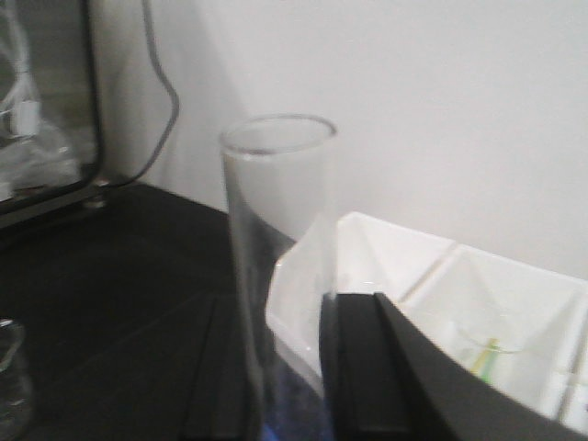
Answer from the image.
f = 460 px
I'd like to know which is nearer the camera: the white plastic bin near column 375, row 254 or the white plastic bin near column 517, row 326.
the white plastic bin near column 517, row 326

